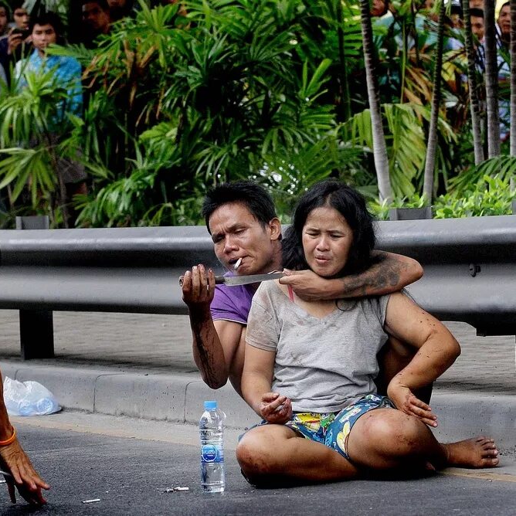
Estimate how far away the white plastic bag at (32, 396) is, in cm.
1060.4
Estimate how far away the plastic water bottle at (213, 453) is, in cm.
732.7
